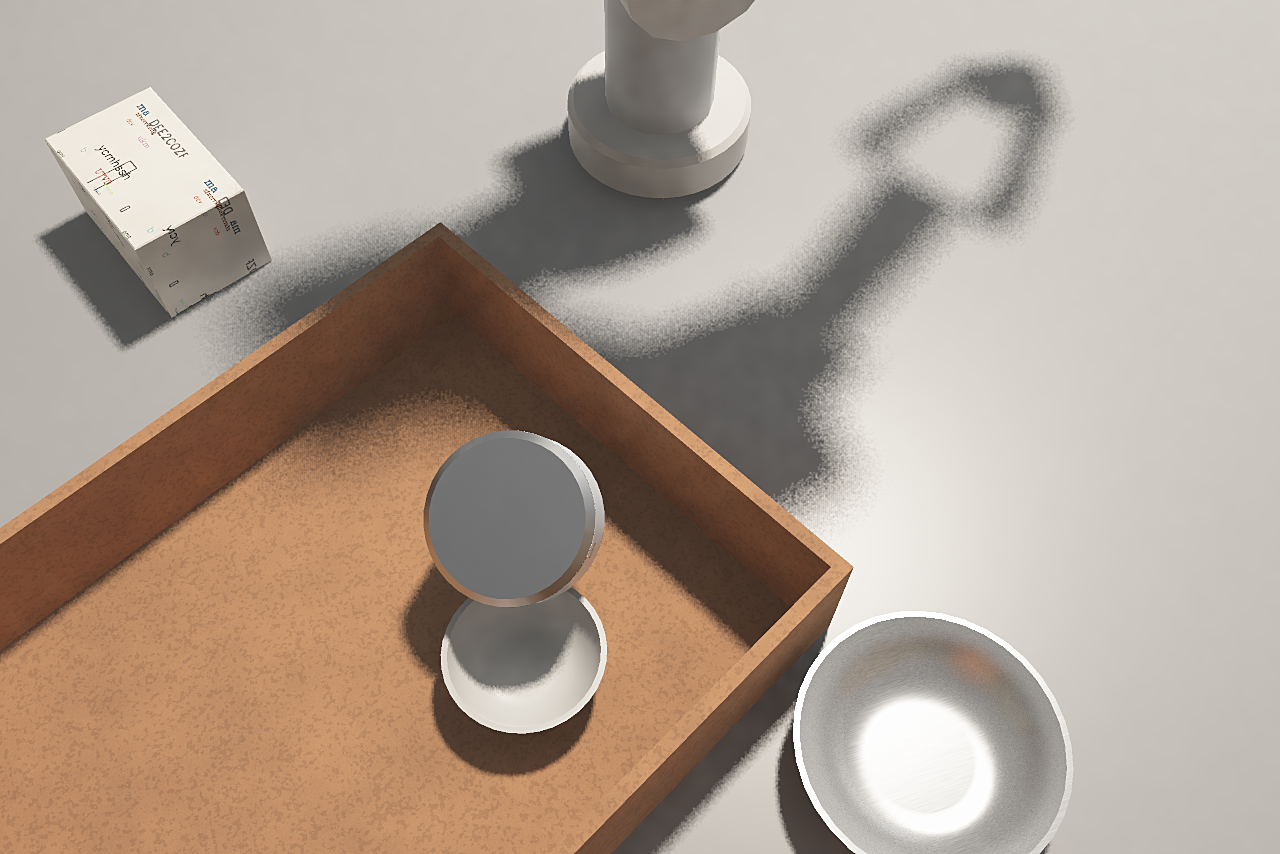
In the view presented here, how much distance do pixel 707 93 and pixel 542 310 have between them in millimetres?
212

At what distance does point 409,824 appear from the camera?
55.0cm

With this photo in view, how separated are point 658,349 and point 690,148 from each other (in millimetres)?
139

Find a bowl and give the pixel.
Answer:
(932, 740)

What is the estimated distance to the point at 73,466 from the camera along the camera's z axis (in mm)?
651

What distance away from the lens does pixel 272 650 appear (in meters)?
0.594

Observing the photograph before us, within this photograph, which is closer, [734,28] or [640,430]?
[640,430]

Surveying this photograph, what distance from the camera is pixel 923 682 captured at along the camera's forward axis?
587mm

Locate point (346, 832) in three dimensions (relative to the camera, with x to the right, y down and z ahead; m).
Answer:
(-0.139, 0.192, 0.547)

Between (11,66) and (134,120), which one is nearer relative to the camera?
(134,120)

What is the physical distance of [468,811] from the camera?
0.553 m

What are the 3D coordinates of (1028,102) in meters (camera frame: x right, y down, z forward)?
(0.274, -0.229, 0.816)

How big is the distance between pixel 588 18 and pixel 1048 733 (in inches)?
23.18

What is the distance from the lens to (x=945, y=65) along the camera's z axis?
0.834m

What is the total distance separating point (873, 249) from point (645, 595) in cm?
28.3

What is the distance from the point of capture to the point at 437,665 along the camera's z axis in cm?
59.1

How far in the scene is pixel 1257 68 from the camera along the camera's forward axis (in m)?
0.838

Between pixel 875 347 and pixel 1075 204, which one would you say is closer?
pixel 875 347
